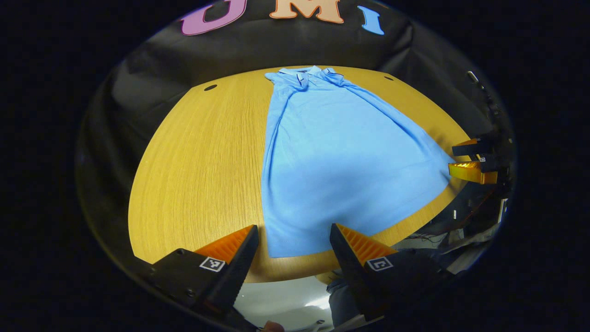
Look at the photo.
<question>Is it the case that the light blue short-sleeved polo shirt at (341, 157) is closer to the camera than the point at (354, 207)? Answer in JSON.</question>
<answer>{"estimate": false}</answer>
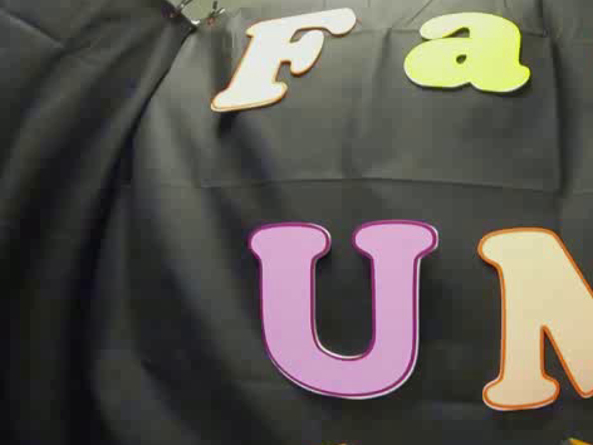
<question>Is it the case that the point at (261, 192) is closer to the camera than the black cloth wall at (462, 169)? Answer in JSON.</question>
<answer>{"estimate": false}</answer>
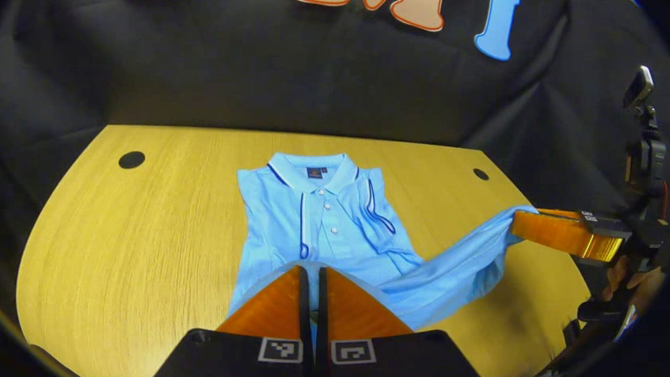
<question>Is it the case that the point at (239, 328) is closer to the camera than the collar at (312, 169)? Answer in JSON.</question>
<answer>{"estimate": true}</answer>
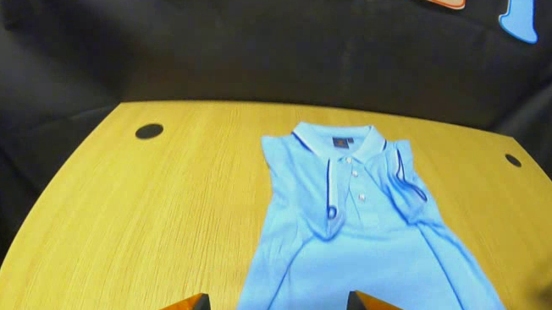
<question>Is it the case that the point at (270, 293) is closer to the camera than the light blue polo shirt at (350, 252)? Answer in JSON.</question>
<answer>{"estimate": true}</answer>
